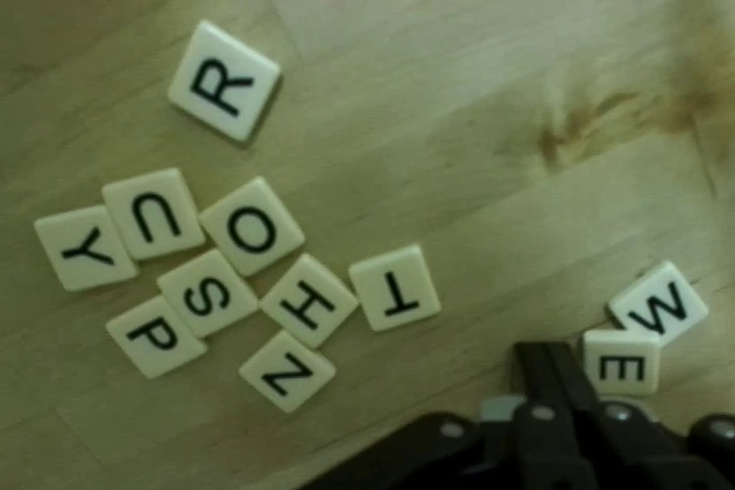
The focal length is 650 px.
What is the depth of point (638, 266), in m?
0.164
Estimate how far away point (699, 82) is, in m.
0.145
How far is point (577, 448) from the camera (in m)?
0.114
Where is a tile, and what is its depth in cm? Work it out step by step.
Location: (81, 241)
Endpoints: (67, 212), (103, 284)
Apparent span = √((103 - 67)² + (284 - 212)²) = 80 px
Physical span ≈ 1.9 cm
Depth = focal length · physical span / apparent span = 650 · 1.9 / 80 = 15.4 cm
